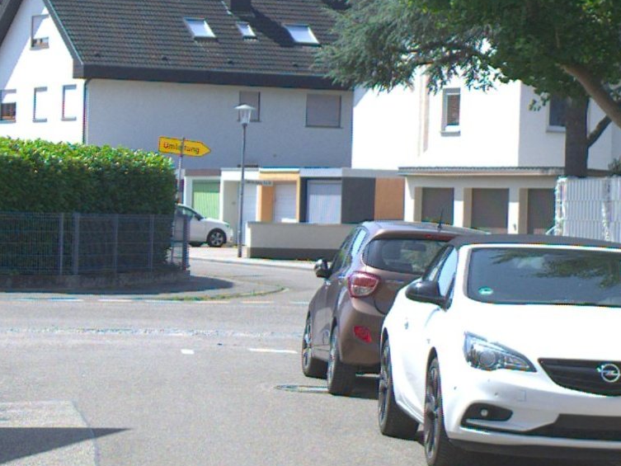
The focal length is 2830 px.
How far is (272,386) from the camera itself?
24.6 m

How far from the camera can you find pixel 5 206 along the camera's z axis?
154 feet

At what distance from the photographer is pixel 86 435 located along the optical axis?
1868 cm

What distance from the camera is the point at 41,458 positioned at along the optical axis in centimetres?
1697

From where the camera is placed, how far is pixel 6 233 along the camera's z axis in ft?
154

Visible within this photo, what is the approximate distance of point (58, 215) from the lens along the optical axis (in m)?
47.8

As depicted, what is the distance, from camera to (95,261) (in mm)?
48904

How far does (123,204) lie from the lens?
1968 inches
